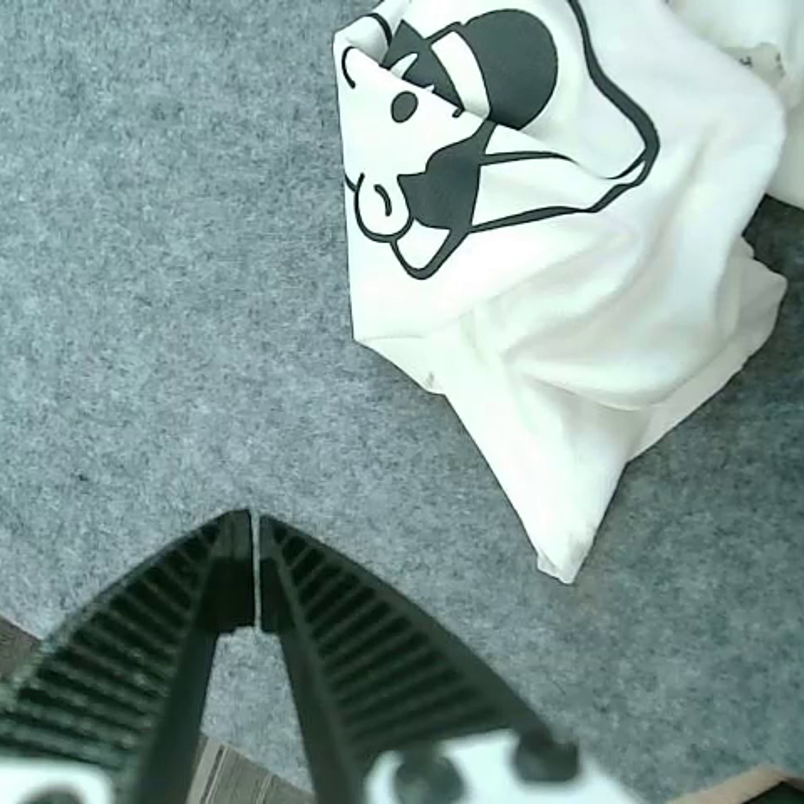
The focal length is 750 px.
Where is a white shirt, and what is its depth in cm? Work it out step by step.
Location: (550, 252)
Endpoints: (350, 291), (784, 291)
Size in pixels = 784 - 350 = 434 px
Actual size ≈ 13.3 cm
Distance = focal length * actual size / size in pixels = 750 * 13.3 / 434 = 23.0 cm
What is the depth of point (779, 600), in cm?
24.5
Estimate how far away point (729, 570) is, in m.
0.25
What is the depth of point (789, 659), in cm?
24.4
